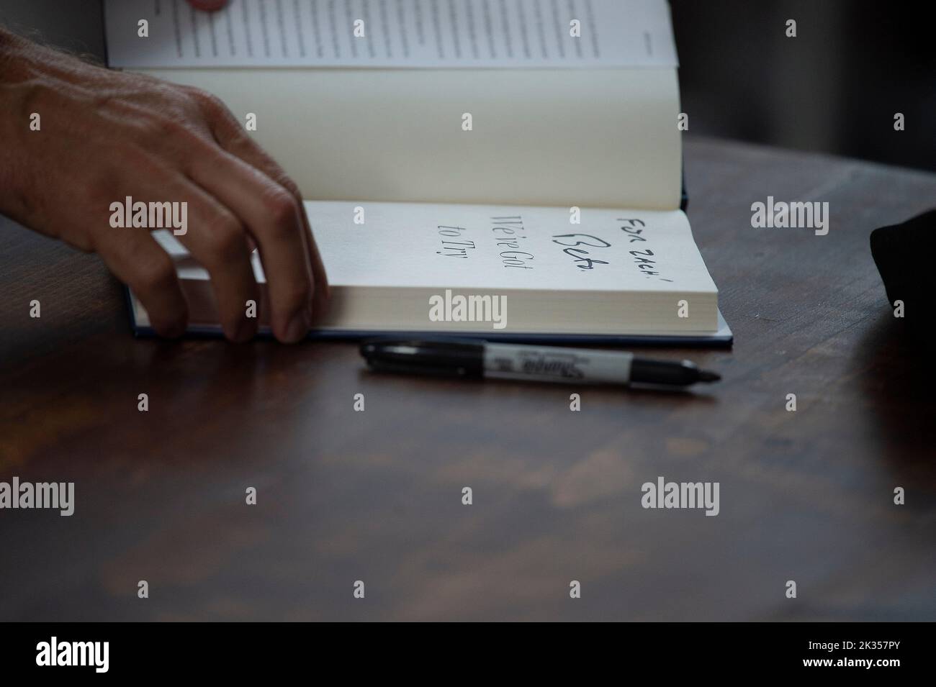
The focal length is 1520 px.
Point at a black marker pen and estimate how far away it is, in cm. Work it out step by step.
Location: (529, 364)
Opposite edges: (361, 352), (720, 375)
Apparent size = √((720 − 361)² + (375 − 352)²) = 360 px
Real size ≈ 13.4 cm
Distance from the camera = focal length × real size ÷ apparent size = 1520 × 13.4 ÷ 360 = 56.6 cm
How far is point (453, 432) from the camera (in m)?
0.534
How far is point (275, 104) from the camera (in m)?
0.702
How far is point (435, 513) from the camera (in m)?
0.490
